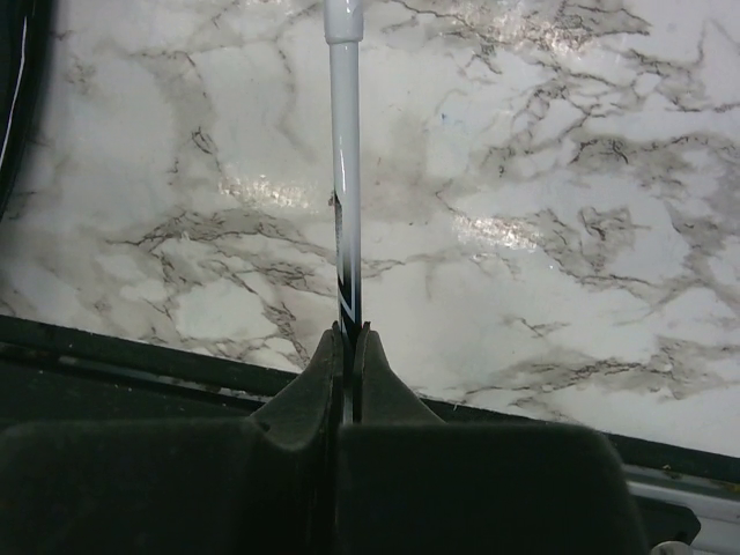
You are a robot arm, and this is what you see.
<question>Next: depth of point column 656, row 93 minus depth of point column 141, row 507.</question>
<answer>about 16.9 centimetres</answer>
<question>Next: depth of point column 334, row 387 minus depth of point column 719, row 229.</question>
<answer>about -12.7 centimetres</answer>
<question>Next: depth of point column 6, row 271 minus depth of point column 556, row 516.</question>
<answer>about 22.4 centimetres</answer>
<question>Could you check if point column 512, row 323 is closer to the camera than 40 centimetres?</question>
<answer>yes</answer>
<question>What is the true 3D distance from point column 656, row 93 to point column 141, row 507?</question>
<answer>about 24.1 centimetres</answer>
